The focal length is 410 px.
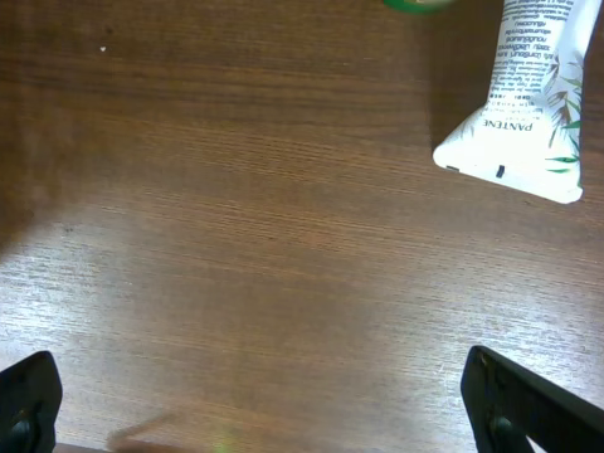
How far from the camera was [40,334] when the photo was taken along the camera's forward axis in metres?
0.307

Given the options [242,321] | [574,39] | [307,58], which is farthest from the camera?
[242,321]

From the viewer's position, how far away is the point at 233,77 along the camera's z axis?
0.812ft

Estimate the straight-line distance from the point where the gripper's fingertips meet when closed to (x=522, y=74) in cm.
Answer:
18.6

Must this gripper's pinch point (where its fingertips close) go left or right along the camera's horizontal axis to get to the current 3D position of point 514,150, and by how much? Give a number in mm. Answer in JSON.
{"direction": "right", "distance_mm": 117}

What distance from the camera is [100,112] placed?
0.254m

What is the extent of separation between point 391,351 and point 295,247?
0.354 feet

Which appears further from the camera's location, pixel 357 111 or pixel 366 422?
pixel 366 422

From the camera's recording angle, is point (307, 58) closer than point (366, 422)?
Yes

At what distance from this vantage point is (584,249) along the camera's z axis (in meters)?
0.280

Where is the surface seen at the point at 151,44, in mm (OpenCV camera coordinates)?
(-92, -111, 241)

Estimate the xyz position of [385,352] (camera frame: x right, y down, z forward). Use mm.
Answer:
(61, 93, 307)

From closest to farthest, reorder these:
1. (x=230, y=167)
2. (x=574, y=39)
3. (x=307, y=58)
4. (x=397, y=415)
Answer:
(x=574, y=39) → (x=307, y=58) → (x=230, y=167) → (x=397, y=415)

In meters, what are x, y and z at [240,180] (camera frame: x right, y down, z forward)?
(-0.041, -0.030, 0.268)

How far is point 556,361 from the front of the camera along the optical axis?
1.006 ft

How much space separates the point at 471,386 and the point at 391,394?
246 mm

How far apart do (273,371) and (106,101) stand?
22.8 centimetres

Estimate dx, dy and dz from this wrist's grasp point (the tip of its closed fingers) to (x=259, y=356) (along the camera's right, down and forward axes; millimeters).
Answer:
(-23, 66, 216)

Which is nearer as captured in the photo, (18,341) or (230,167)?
(230,167)

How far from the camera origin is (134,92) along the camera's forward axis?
250mm

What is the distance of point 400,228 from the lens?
0.909 feet

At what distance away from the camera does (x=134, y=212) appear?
0.275m

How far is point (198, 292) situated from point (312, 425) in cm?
14.5

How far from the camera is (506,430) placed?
0.081 metres

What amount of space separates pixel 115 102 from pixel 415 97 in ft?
0.615

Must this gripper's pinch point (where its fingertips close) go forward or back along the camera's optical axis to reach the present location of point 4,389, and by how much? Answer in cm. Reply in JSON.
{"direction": "back", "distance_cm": 2.1}

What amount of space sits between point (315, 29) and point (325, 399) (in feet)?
0.864
